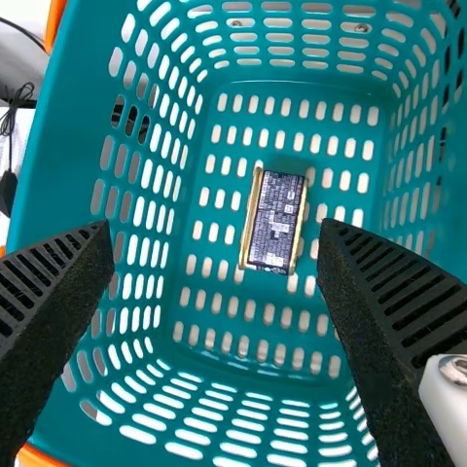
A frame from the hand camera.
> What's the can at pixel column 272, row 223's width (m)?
Around 0.050m across.
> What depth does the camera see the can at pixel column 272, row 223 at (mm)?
The camera is 345mm from the can at pixel column 272, row 223.
